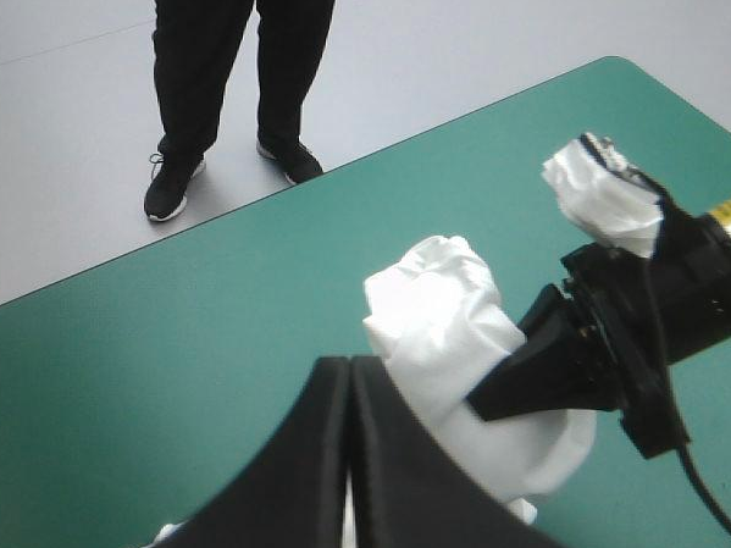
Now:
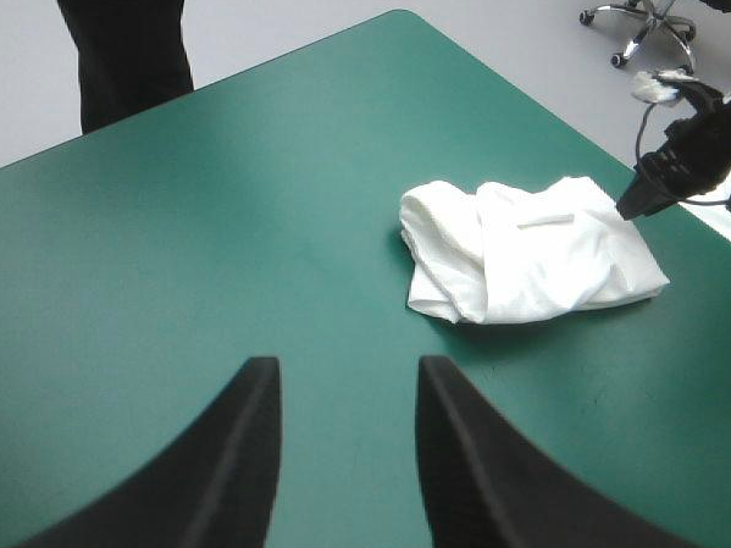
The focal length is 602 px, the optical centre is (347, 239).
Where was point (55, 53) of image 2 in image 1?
[250, 82]
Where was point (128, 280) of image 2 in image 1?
[329, 338]
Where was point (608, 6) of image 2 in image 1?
out of view
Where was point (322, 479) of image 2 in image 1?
out of view
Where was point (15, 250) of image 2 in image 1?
[230, 298]
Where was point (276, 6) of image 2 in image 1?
[457, 36]
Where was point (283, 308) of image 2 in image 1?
hidden
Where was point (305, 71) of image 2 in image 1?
[509, 125]
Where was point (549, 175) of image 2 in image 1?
out of view
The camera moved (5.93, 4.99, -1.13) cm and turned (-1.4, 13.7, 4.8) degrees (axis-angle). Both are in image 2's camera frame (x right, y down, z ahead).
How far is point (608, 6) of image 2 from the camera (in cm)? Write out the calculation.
Match in image 1: out of view, so can't triangulate
Depth ≈ 254.1 cm
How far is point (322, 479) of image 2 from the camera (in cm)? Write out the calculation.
Match in image 1: out of view, so can't triangulate
Depth ≈ 49.0 cm
